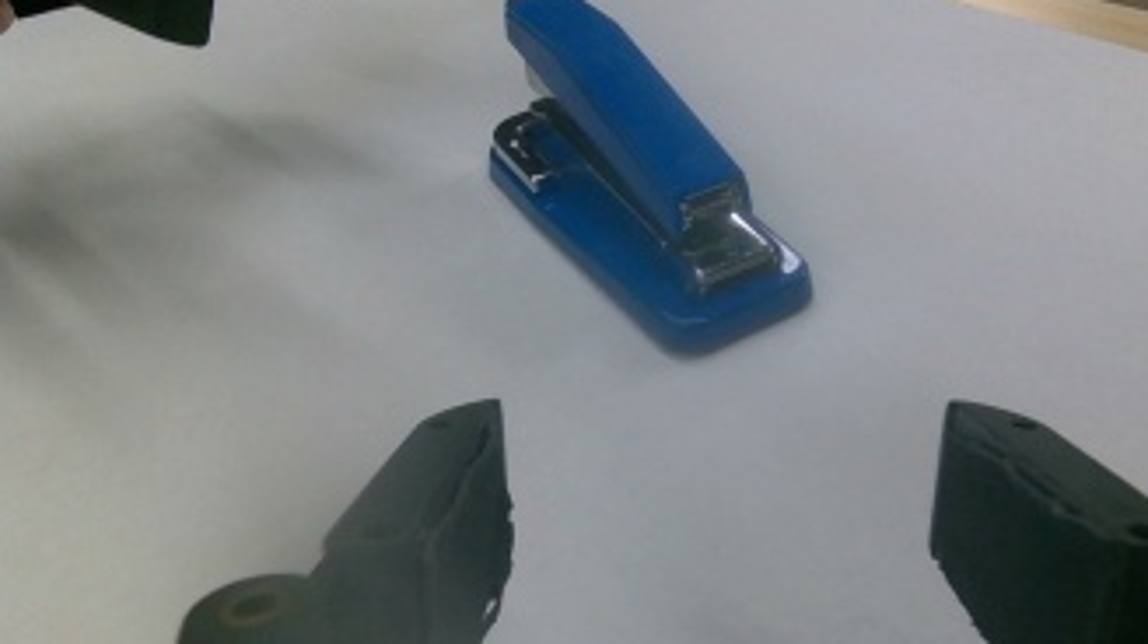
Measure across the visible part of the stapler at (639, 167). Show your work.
Physical span ≈ 5.9 cm
Edges: (552, 241), (697, 119)
Apparent span = √((697 − 552)² + (241 − 119)²) = 189 px
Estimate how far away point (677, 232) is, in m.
0.207
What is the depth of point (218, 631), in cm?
6.1
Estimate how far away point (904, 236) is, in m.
0.242
